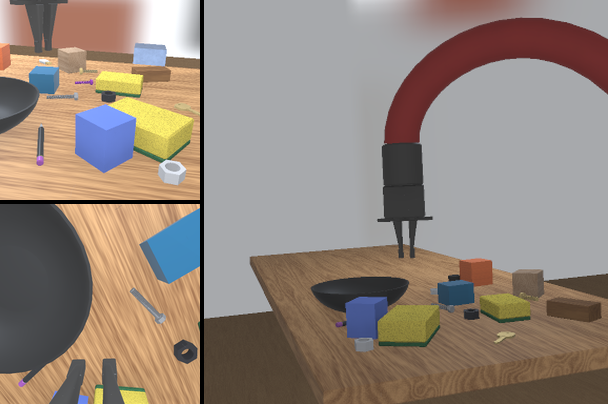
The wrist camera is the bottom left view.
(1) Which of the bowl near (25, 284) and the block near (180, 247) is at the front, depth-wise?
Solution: the block
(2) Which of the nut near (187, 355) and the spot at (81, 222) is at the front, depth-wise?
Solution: the spot at (81, 222)
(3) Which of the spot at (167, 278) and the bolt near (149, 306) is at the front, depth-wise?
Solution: the spot at (167, 278)
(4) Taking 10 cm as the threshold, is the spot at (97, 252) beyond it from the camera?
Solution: yep
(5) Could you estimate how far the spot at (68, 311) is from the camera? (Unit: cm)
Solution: 19.4 cm
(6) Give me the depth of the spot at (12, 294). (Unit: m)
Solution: 0.206 m
